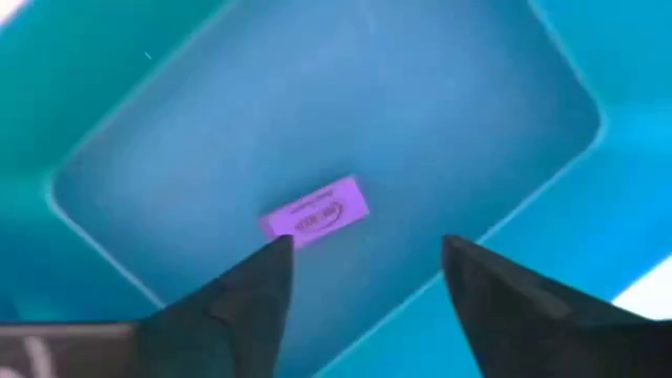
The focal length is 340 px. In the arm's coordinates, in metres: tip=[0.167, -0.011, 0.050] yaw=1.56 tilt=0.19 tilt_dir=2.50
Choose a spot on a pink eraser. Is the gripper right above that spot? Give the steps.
Pink eraser: at (309, 218)
Spot straight below the gripper: (348, 211)
Offset right in the image ~ -0.018 m
Offset up in the image ~ -0.002 m
Image right, in the arm's axes = (cos(yaw), sin(yaw)) = (cos(1.56), sin(1.56)) = (0.011, 1.000)
Image up, in the arm's axes = (-sin(yaw), cos(yaw)) = (-1.000, 0.011)
Move = offset right * image right + offset up * image up = -0.018 * (0.011, 1.000) + (-0.002) * (-1.000, 0.011) = (0.002, -0.018) m
Goal = tip + move = (0.167, -0.011) + (0.002, -0.018) = (0.169, -0.029) m
Distance to move = sqrt(0.002**2 + (-0.018)**2) = 0.018 m
Lined up (within 0.02 m)? 0.018 < 0.02, so yes
